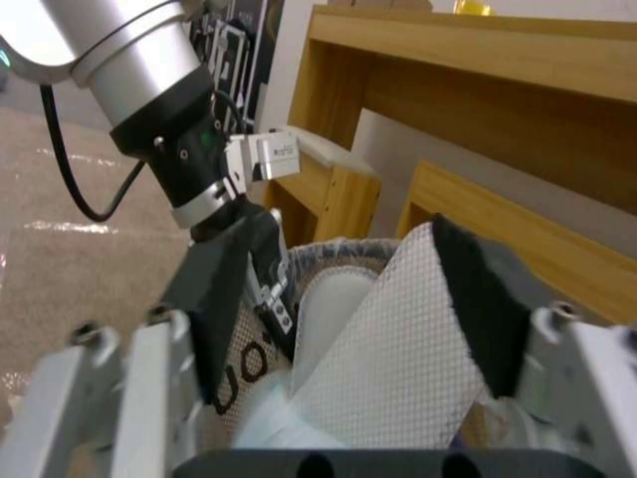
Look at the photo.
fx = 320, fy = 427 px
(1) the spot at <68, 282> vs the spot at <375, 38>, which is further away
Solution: The spot at <375, 38>.
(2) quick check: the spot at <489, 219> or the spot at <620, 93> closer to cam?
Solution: The spot at <620, 93>.
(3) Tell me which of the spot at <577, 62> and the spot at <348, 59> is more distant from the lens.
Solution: The spot at <348, 59>.
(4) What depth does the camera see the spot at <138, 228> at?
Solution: 119.1 cm.
